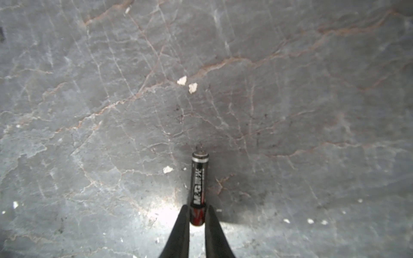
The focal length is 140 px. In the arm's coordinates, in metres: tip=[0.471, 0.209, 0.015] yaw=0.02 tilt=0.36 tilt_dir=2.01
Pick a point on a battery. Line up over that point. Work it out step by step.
Battery: pixel (199, 178)
Going straight down, the gripper lands at: (196, 211)
Offset right in the image: about 0.002 m
Offset up in the image: about 0.022 m
Image right, in the arm's axes = (cos(yaw), sin(yaw)) = (cos(0.02), sin(0.02)) = (1.000, 0.020)
Image up, in the arm's axes = (-sin(yaw), cos(yaw)) = (-0.020, 1.000)
Move = offset right * image right + offset up * image up = 0.002 * (1.000, 0.020) + 0.022 * (-0.020, 1.000) = (0.002, 0.022) m
New position = tip + move = (0.471, 0.209) + (0.002, 0.022) = (0.473, 0.231) m
Distance to move = sqrt(0.002^2 + 0.022^2) = 0.022 m
Already lined up (within 0.02 m)? 0.022 >= 0.02, so no
